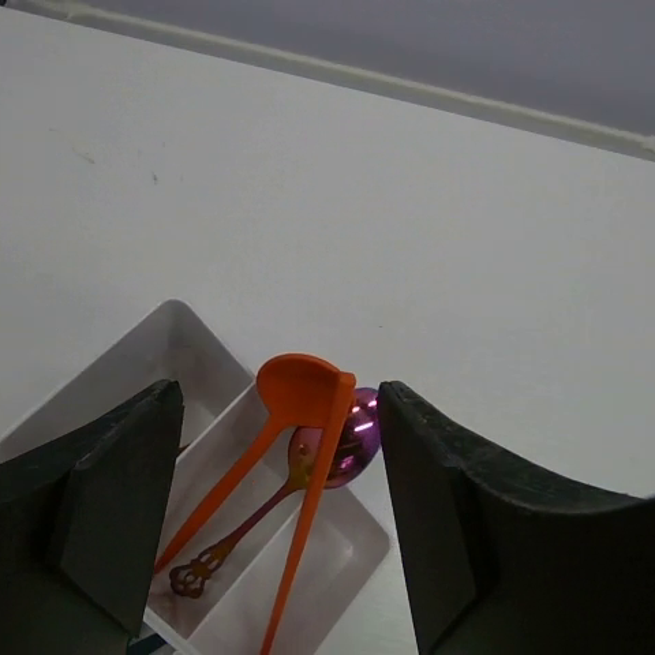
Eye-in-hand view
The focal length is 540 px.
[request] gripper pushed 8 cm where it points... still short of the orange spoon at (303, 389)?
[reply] No
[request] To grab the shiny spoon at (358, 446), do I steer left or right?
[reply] Right
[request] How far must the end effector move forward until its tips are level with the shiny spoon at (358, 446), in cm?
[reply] 2.4 cm
